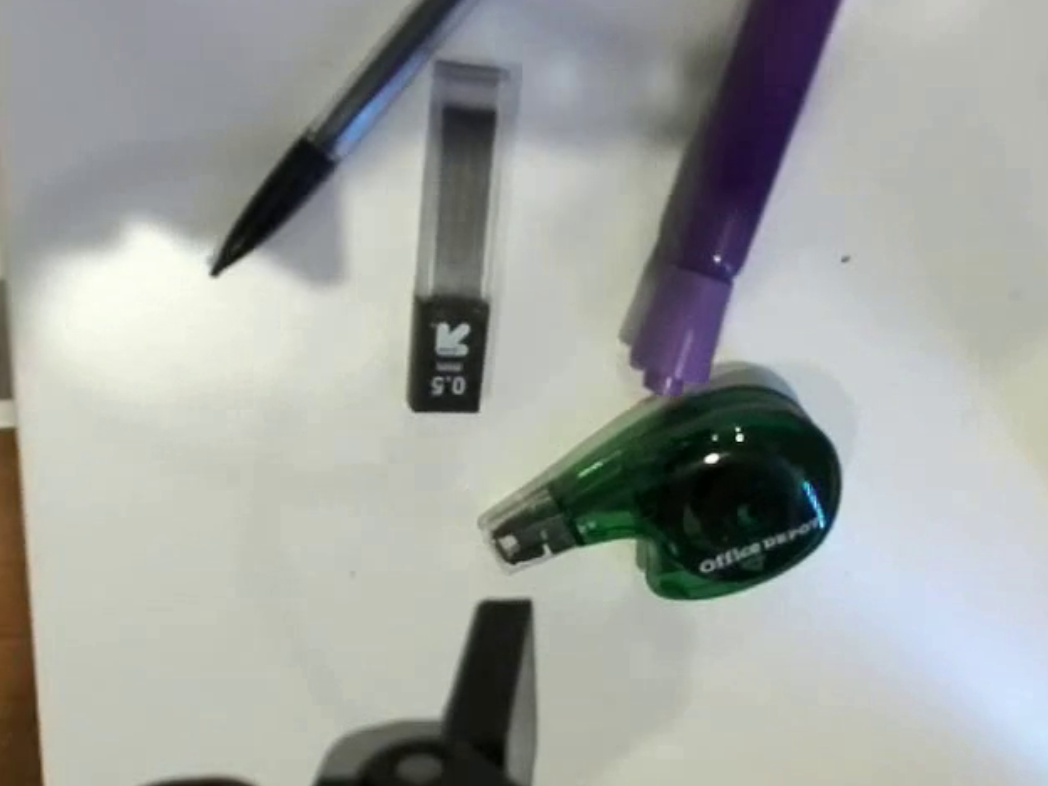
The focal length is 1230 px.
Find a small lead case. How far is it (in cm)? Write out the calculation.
Location: (454, 237)
Edge pixels: (444, 412), (471, 64)
Size in pixels = √((471 - 444)² + (412 - 64)²) = 349 px
Physical size ≈ 7.1 cm
Distance from the camera = focal length × physical size / size in pixels = 1230 × 7.1 / 349 = 25.0 cm
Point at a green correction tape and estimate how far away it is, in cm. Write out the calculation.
Location: (731, 489)
Edge pixels: (616, 417), (721, 597)
Size in pixels = √((721 - 616)² + (597 - 417)²) = 208 px
Physical size ≈ 5.4 cm
Distance from the camera = focal length × physical size / size in pixels = 1230 × 5.4 / 208 = 31.9 cm
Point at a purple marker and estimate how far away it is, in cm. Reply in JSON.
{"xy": [756, 120], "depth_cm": 25.8}
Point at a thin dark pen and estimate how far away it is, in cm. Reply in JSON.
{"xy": [378, 86], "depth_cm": 23.1}
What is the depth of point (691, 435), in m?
0.29
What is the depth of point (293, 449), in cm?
26.2
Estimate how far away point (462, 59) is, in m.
0.24
